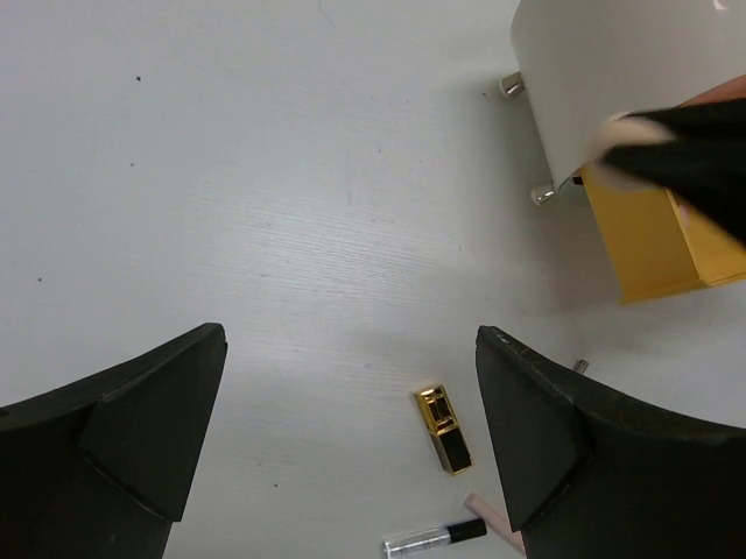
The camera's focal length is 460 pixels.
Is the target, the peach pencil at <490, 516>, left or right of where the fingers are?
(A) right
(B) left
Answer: (A) right
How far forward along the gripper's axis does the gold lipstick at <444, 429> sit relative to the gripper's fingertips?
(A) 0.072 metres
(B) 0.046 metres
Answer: (A) 0.072 metres
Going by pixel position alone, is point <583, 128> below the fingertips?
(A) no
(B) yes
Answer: (A) no
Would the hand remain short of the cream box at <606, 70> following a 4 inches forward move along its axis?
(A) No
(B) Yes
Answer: (B) Yes
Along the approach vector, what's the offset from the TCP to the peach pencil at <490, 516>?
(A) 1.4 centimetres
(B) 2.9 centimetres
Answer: (A) 1.4 centimetres
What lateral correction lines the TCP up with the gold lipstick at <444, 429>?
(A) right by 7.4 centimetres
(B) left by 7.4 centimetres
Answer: (A) right by 7.4 centimetres
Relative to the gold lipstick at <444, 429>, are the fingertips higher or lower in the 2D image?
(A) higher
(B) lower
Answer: (A) higher
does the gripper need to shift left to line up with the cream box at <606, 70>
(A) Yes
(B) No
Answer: (B) No
